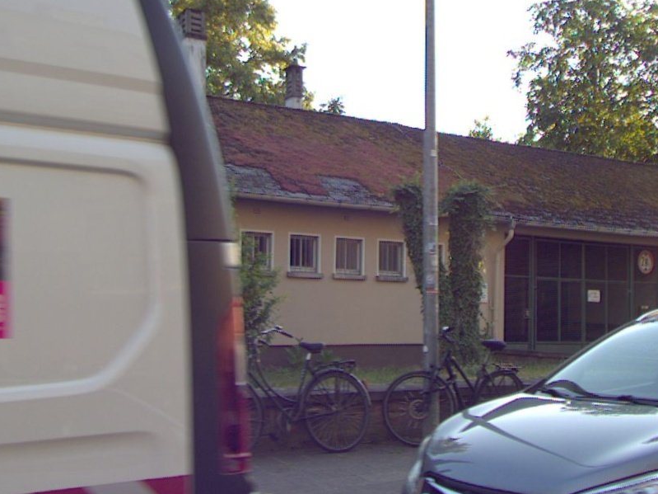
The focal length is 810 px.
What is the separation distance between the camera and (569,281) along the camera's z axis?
25.1 meters

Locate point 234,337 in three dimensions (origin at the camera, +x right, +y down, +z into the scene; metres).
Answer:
(-0.26, 0.24, 2.20)

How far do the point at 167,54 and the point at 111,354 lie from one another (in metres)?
0.80

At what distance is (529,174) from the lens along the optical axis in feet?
74.5

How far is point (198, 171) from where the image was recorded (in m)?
2.18

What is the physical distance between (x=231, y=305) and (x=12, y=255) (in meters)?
0.60

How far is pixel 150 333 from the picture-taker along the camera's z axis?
6.97 feet

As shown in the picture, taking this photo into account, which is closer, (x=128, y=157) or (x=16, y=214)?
(x=16, y=214)

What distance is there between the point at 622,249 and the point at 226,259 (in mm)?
23155

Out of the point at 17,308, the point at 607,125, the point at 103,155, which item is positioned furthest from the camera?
the point at 607,125

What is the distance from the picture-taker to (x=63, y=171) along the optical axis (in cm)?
210

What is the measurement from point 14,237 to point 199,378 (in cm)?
61

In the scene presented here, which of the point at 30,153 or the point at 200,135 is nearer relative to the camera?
the point at 30,153

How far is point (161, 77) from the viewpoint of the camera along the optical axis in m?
2.25

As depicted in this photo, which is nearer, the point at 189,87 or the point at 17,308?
the point at 17,308

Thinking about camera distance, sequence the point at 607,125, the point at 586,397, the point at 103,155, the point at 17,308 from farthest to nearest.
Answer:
the point at 607,125 > the point at 586,397 > the point at 103,155 > the point at 17,308

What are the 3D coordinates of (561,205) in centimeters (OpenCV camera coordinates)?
(581, -98, 2061)

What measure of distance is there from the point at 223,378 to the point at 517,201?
18.2m

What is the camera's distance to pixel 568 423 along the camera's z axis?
11.8 ft

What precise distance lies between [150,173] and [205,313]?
15.6 inches

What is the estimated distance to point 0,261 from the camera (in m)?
1.99

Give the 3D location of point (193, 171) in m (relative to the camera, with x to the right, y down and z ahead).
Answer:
(-0.37, -0.19, 2.19)

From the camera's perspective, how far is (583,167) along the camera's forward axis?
25.7 meters
